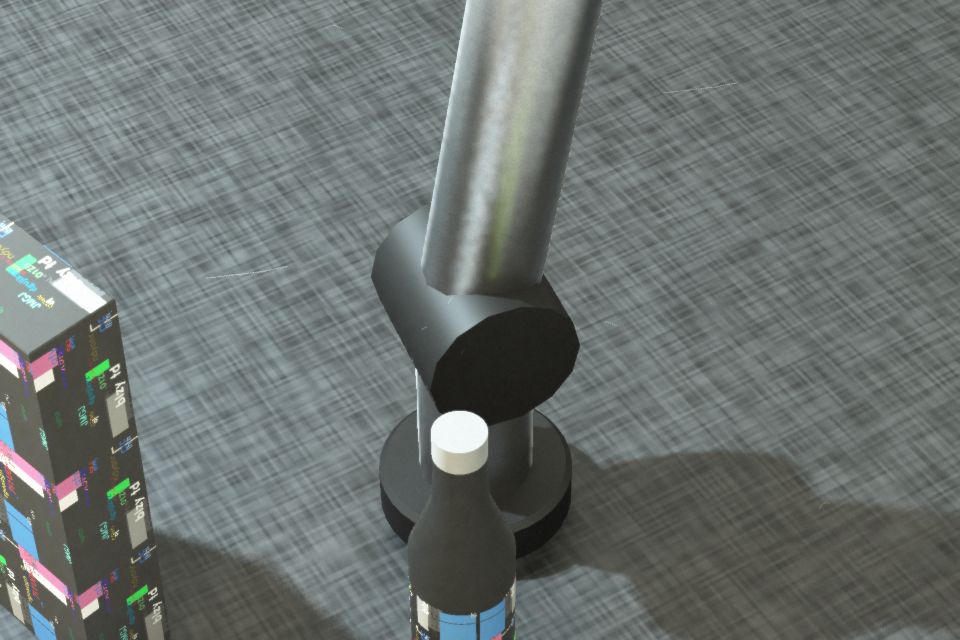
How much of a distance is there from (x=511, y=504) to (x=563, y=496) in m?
0.04

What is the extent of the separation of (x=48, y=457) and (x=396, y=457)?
0.958ft

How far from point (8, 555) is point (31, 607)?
0.131 ft

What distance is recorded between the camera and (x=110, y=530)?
4.300 feet

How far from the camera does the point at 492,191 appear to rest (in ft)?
4.17

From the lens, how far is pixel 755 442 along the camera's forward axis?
1.52m

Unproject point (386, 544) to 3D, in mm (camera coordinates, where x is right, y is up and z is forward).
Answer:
(-59, -142, 1464)

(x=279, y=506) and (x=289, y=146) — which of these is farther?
(x=289, y=146)

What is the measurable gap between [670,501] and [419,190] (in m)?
0.34

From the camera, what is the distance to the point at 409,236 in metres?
1.36

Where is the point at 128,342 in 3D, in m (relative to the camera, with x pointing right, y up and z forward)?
(-0.241, -0.015, 1.592)

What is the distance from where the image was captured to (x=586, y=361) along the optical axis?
1576 mm

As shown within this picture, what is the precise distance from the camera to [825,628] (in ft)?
4.64

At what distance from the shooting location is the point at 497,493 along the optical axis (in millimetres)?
1441

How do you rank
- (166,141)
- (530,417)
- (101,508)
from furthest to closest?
(166,141), (530,417), (101,508)

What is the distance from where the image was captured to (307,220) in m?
1.68

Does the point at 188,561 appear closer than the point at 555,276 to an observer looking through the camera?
Yes

